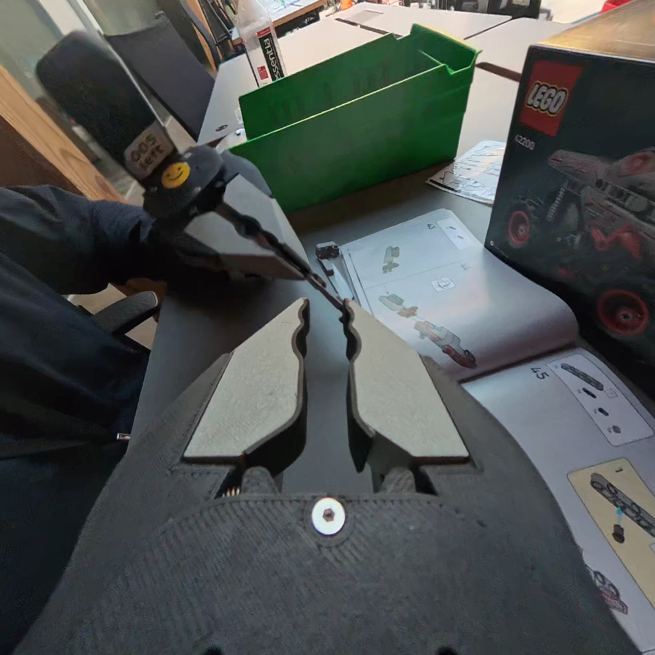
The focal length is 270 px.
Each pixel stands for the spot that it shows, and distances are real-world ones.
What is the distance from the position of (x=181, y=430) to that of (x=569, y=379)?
212 mm

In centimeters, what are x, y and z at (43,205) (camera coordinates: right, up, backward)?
(-33.9, 14.6, -32.9)

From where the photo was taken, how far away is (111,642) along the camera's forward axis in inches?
1.45

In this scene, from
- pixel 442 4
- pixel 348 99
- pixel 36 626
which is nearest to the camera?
pixel 36 626

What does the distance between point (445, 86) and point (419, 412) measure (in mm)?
357

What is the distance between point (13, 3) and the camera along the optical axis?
2690 millimetres

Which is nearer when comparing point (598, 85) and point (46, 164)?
point (598, 85)

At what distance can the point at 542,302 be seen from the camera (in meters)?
0.186

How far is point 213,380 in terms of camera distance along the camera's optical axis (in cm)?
8.4

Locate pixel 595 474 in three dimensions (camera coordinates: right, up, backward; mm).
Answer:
(143, -78, -147)

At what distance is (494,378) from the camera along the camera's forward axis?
0.611ft

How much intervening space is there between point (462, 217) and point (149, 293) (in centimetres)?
54.6

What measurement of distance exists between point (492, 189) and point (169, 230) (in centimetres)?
32.4

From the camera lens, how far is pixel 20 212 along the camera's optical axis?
0.308m

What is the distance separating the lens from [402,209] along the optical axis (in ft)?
1.067

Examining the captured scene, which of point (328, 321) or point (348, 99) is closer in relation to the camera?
point (328, 321)

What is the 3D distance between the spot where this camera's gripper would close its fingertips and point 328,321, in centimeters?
10.9

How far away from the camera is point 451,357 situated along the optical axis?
0.188 m

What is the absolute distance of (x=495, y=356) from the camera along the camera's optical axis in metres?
0.185

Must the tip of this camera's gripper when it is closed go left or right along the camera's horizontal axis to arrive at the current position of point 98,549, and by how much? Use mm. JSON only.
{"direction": "left", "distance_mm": 40}

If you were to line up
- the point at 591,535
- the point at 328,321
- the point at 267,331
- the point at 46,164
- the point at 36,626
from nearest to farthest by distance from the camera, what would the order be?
the point at 36,626
the point at 267,331
the point at 591,535
the point at 328,321
the point at 46,164

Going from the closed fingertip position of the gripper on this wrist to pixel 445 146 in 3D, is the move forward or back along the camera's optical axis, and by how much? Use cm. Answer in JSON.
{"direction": "forward", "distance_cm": 18.5}

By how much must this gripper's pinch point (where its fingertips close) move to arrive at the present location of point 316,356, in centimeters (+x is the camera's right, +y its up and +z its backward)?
(-0.9, -4.0, -9.0)

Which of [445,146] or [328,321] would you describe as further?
[445,146]

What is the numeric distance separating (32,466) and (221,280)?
234 millimetres

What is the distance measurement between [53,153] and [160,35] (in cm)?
70.4

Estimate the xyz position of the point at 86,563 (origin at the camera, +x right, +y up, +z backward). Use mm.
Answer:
(-41, -40, -47)
